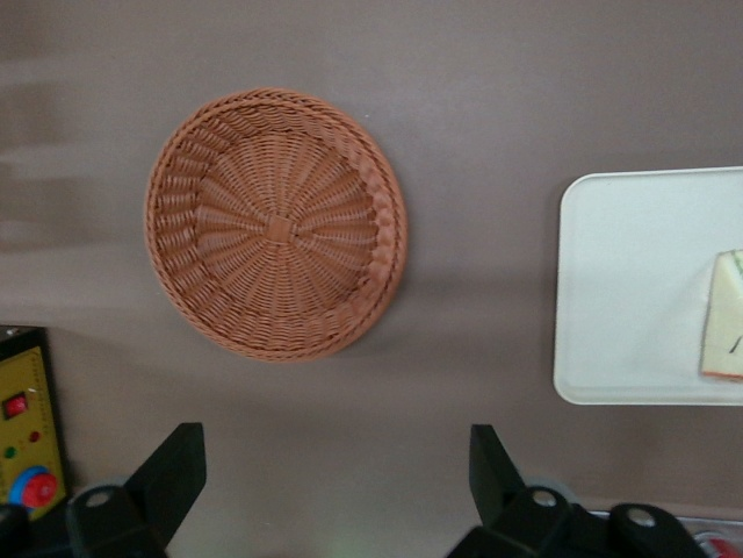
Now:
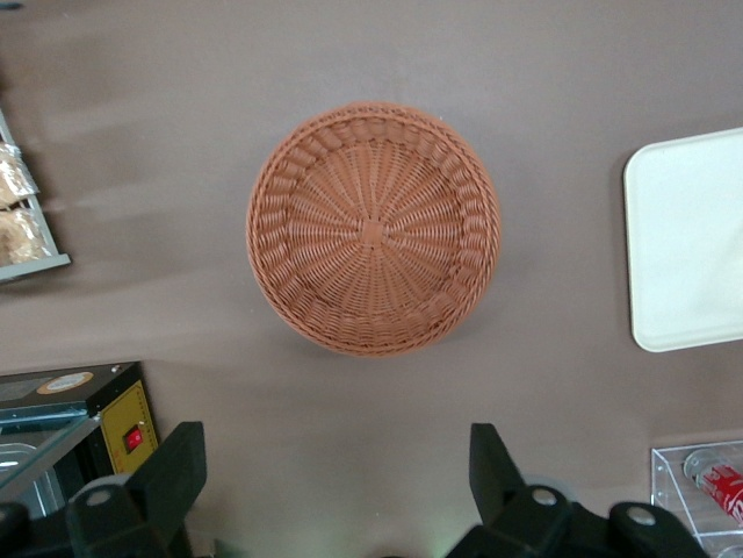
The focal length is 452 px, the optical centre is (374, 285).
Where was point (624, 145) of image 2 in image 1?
[566, 171]
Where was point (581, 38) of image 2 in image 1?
[527, 46]
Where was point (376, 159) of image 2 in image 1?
[291, 152]
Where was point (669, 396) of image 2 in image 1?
[590, 455]
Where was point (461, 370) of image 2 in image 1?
[365, 389]
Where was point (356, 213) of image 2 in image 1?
[265, 206]
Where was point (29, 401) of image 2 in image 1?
out of view
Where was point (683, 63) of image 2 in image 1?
[640, 87]
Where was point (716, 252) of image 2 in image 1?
[659, 304]
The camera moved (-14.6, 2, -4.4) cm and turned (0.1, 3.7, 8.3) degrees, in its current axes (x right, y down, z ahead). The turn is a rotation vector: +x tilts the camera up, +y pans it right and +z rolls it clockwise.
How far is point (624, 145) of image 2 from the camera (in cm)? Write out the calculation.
Same point in image 1: (566, 171)
Lens distortion: small
With the camera's turn undone = (566, 171) rotated by (-0.1, -3.7, -8.3) degrees = (515, 151)
Parallax in x = 515 - 624 = -109 px
Pixels from centre = 515 - 374 = 141 px
Depth = (focal length * move right - pixels from centre * move ahead) / parallax = (452 * (-14.6) - 141 * (-4.4)) / (-109) = (-6599.2 - (-620.4)) / (-109) = -5978.8 / (-109) = 54.9 cm
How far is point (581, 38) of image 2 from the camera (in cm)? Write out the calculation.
Same point in image 1: (527, 46)
Lens distortion: small
With the camera's turn undone = (527, 46) rotated by (-0.1, -3.7, -8.3) degrees = (460, 34)
Parallax in x = 460 - 581 = -121 px
Pixels from centre = 460 - 374 = 86 px
Depth = (focal length * move right - pixels from centre * move ahead) / parallax = (452 * (-14.6) - 86 * (-4.4)) / (-121) = (-6599.2 - (-378.4)) / (-121) = -6220.8 / (-121) = 51.4 cm
